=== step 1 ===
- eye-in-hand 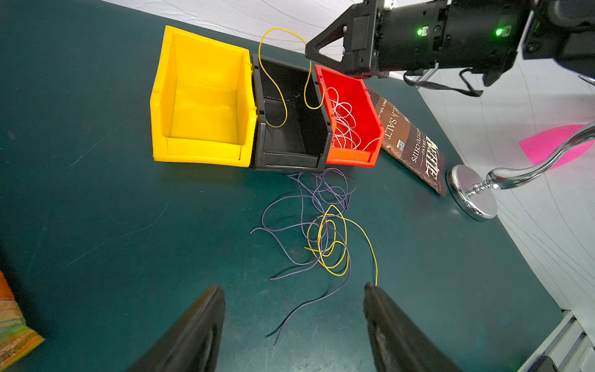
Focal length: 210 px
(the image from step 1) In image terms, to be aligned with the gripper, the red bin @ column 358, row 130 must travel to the left.
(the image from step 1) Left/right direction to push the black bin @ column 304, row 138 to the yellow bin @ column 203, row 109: left.
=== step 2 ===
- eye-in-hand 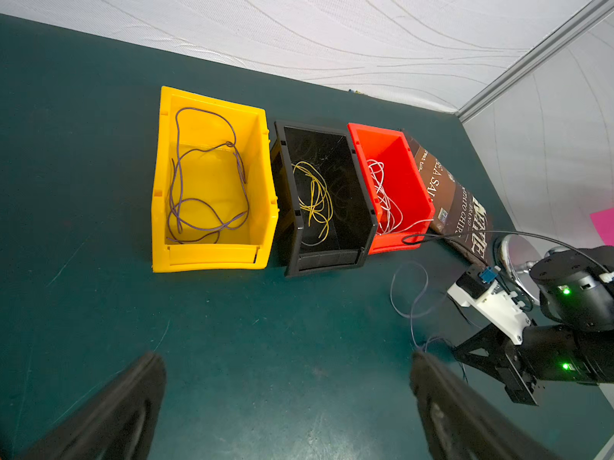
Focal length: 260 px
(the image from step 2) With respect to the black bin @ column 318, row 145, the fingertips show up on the left side of the frame.
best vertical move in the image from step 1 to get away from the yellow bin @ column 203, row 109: down
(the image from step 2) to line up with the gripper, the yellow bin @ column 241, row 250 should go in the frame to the right.
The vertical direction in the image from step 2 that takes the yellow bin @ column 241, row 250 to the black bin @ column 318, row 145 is up.
